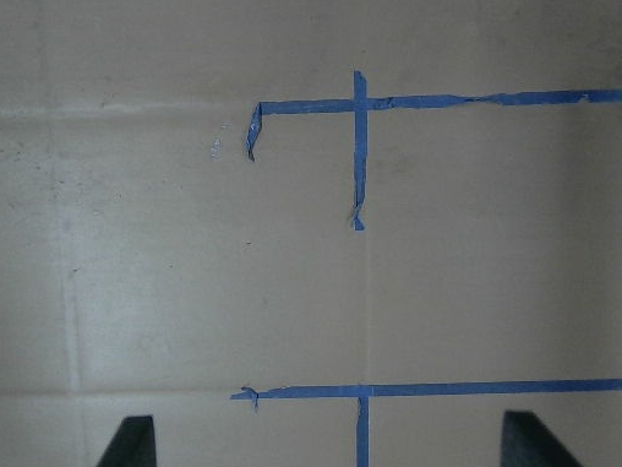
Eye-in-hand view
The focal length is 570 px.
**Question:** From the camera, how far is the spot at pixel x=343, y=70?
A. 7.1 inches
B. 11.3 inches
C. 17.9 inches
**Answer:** C

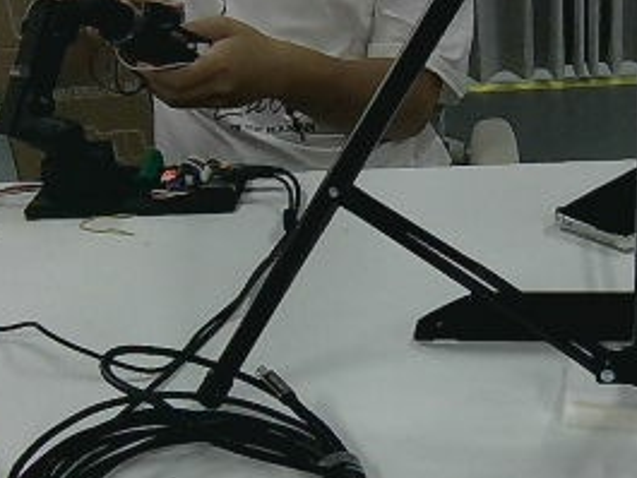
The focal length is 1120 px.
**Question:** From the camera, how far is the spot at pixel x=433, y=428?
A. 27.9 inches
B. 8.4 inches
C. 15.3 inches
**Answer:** A

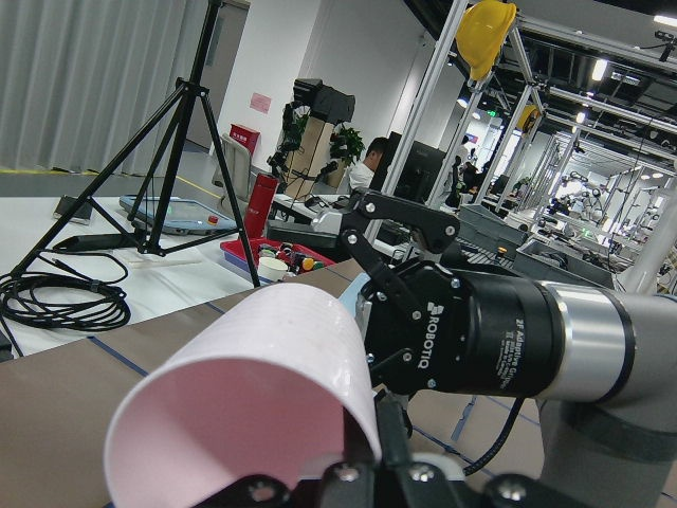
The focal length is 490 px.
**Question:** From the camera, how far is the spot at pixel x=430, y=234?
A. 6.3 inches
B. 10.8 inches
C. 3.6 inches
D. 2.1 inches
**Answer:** B

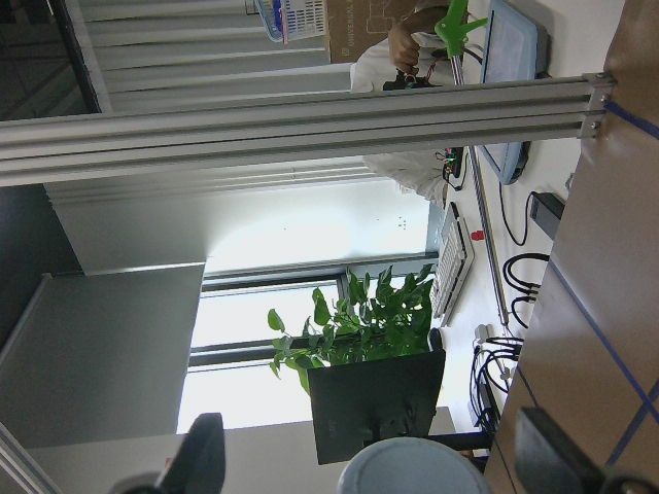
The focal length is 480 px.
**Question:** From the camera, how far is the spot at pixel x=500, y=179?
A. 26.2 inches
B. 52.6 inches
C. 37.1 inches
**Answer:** C

